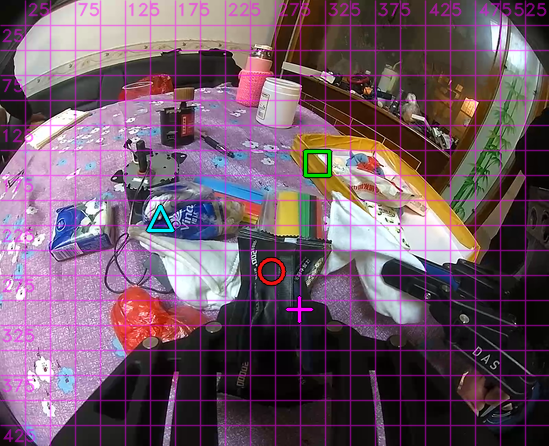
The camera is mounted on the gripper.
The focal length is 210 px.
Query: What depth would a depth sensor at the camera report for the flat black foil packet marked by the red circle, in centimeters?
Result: 12.0
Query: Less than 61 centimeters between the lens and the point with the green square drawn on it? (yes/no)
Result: Yes.
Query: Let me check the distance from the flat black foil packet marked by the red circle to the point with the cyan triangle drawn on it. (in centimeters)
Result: 9.3
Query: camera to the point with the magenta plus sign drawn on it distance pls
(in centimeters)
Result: 9.3
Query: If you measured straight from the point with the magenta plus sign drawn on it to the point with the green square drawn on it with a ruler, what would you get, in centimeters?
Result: 23.3
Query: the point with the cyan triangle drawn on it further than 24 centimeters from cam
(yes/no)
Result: No.
